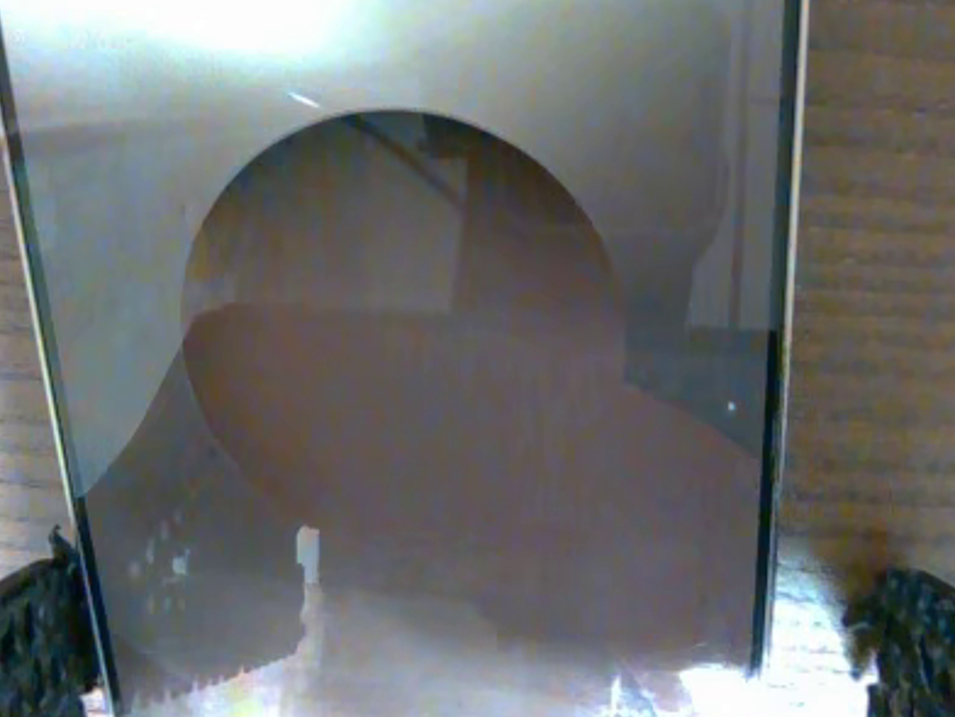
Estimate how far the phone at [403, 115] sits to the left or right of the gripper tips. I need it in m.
left 0.009
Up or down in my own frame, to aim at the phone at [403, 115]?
up
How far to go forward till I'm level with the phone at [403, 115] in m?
0.006
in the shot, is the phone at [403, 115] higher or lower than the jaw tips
higher
